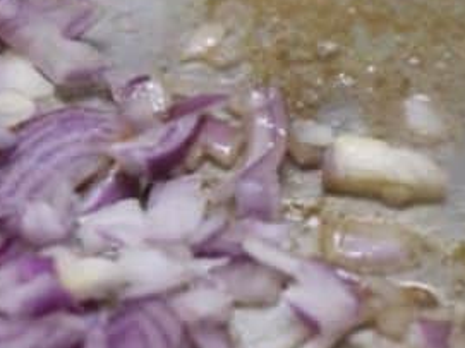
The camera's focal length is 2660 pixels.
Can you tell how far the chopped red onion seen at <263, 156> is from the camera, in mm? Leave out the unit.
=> 420
